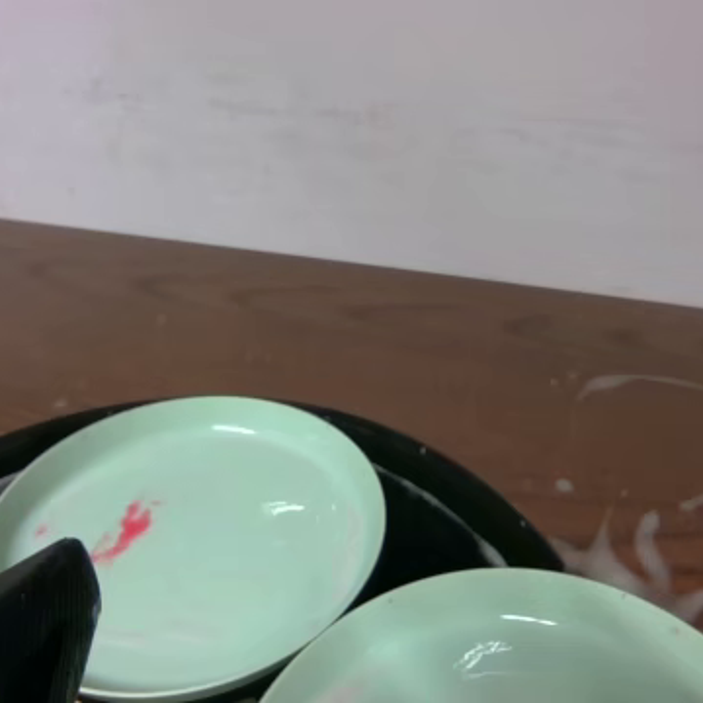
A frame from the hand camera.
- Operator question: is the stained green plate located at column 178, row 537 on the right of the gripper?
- No.
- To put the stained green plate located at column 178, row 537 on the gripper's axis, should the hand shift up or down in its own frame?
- Down.
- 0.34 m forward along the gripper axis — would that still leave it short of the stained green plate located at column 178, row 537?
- No.
